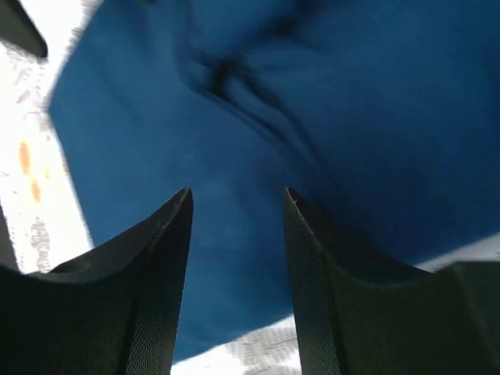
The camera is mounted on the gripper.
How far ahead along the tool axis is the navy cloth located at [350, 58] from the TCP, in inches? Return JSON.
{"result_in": 1.2}
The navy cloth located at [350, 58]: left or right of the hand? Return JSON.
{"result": "right"}
